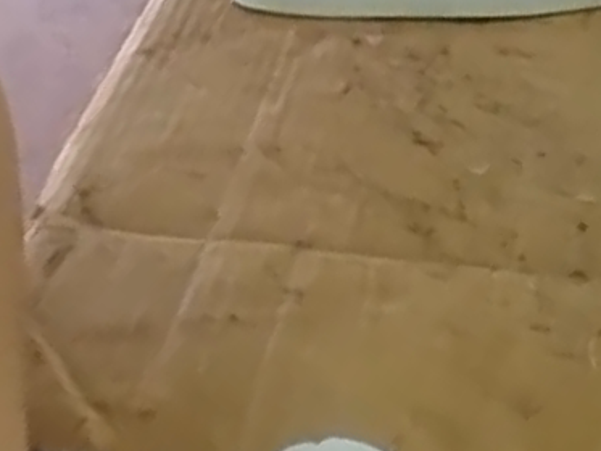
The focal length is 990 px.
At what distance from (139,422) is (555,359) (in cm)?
11.7

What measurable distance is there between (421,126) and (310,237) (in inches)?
2.46

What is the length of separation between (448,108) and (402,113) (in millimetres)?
17

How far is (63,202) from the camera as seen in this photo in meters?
0.344

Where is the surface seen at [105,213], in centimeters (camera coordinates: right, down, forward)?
(-6.4, -0.4, 34.1)

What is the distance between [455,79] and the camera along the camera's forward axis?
0.372 m

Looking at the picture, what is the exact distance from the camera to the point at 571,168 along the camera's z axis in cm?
33.1

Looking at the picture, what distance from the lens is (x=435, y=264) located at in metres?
0.312

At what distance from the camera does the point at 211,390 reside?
0.287 meters

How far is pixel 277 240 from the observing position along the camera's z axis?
32.8 cm

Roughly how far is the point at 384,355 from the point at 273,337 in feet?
0.112

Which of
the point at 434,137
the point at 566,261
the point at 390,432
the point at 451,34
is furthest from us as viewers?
the point at 451,34

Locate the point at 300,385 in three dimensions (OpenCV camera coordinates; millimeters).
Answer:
(0, 45, 283)

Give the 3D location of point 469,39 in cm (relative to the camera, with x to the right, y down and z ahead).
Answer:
(6.7, -7.4, 38.4)

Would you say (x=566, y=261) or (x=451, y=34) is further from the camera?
(x=451, y=34)

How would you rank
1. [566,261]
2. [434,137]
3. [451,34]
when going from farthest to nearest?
[451,34]
[434,137]
[566,261]

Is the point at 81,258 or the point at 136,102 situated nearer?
the point at 81,258

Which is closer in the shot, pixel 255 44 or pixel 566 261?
pixel 566 261

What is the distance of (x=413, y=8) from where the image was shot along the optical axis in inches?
16.01

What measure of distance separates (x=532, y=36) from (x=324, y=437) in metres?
0.197

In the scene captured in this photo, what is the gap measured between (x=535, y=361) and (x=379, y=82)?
0.138 m

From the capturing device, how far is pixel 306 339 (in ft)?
0.969

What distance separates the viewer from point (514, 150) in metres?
0.340
